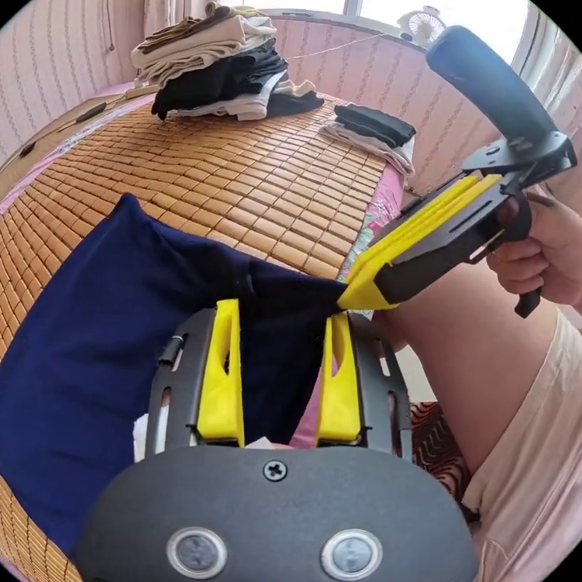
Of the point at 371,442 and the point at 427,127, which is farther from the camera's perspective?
the point at 427,127

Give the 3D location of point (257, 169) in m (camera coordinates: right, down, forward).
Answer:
(-0.060, -0.224, 0.364)

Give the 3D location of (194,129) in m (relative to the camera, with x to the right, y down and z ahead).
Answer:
(-0.244, -0.422, 0.440)

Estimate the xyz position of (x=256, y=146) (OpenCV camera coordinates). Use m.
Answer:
(-0.072, -0.309, 0.406)

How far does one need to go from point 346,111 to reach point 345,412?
62.6cm

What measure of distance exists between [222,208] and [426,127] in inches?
61.69

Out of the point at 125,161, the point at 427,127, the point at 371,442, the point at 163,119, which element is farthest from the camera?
the point at 427,127

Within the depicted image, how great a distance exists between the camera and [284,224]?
30.5 centimetres

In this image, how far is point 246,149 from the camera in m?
0.397

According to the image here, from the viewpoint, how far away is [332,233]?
1.033 feet

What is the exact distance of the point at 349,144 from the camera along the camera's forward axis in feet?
1.513

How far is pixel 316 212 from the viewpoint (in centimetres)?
32.7

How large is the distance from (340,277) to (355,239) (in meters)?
0.075

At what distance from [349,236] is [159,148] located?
0.472 metres

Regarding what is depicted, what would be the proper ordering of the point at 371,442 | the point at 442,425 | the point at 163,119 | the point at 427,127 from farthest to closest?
the point at 427,127 > the point at 163,119 > the point at 442,425 > the point at 371,442

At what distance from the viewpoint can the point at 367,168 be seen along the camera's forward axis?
0.416 meters

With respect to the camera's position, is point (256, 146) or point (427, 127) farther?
point (427, 127)

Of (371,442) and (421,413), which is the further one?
(421,413)

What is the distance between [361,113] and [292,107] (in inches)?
8.28

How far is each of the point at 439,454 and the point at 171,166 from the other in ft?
2.285

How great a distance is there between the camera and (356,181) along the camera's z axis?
387mm

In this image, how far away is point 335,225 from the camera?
321 millimetres

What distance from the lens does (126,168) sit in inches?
13.64
